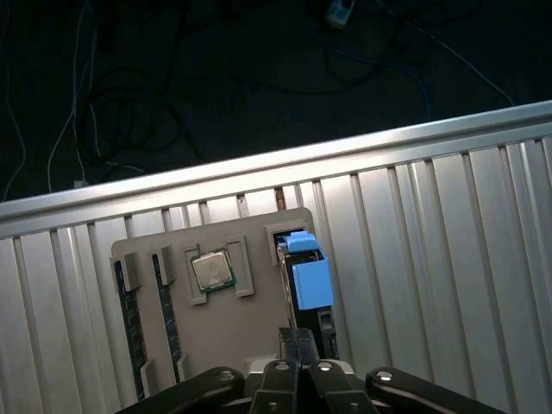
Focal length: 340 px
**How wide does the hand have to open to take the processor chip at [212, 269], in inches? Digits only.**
1.4

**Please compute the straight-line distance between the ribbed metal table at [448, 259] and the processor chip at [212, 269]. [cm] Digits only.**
24.2

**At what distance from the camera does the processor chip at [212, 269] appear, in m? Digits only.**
0.333

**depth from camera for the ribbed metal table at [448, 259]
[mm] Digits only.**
353

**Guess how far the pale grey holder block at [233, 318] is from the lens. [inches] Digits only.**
13.6

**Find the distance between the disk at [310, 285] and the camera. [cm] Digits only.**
19.3

